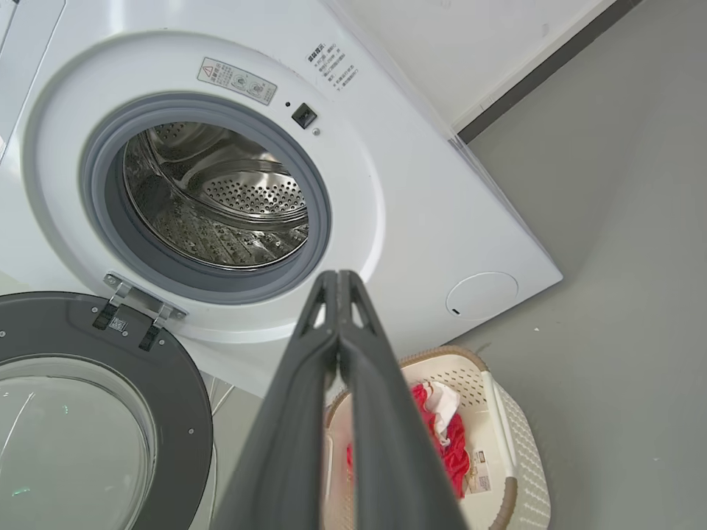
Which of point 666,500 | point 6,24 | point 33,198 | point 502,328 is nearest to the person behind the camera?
point 6,24

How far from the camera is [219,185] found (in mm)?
863

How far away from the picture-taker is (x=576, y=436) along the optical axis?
1.591 feet

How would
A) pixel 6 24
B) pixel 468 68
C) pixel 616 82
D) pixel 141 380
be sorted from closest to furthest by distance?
pixel 6 24 < pixel 141 380 < pixel 616 82 < pixel 468 68

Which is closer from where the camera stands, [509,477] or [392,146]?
[509,477]

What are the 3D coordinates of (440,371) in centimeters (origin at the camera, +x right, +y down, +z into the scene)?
(12.6, 15.8, 55.1)

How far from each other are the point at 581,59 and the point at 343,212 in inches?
31.09

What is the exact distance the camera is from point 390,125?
407 millimetres

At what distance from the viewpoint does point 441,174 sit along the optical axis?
1.478ft

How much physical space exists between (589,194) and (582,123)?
0.205 metres

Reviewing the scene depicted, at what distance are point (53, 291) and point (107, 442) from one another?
0.772 feet

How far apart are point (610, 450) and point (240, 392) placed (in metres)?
1.065

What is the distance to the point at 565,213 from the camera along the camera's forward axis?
684 mm

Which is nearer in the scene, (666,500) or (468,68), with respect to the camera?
(666,500)

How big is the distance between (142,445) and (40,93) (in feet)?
1.608

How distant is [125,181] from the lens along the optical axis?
0.527m

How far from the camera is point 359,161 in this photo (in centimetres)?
45.2

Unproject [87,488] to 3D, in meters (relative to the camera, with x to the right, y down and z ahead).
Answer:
(-0.371, 0.312, 0.475)

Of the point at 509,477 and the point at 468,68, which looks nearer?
the point at 509,477

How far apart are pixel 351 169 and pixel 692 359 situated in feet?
1.537

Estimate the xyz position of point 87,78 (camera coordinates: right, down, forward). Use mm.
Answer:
(-293, -206, 373)

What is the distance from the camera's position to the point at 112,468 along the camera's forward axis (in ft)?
1.637

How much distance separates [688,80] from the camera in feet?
2.099
